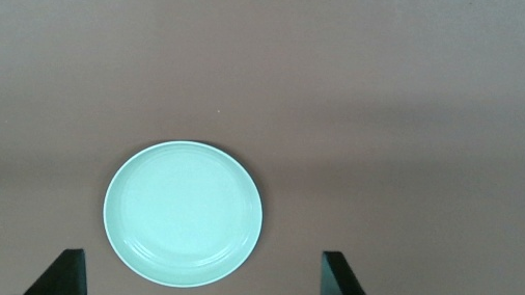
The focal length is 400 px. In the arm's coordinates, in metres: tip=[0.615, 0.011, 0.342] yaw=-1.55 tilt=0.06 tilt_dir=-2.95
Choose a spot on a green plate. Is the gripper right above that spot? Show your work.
Green plate: at (182, 213)
Where the gripper would land: (219, 114)
Error right in the picture ≈ -0.051 m
Error up in the picture ≈ -0.131 m
Picture right, in the arm's axes = (cos(yaw), sin(yaw)) = (cos(-1.55), sin(-1.55)) = (0.021, -1.000)
Picture up, in the arm's axes = (-sin(yaw), cos(yaw)) = (1.000, 0.021)
Move = error right * picture right + error up * picture up = -0.051 * (0.021, -1.000) + (-0.131) * (1.000, 0.021) = (-0.132, 0.048) m
Target = tip + move = (0.615, 0.011) + (-0.132, 0.048) = (0.483, 0.059) m
Length of the move = sqrt((-0.132)^2 + 0.048^2) = 0.140 m
Lined up (within 0.02 m)? 0.140 >= 0.02, so no
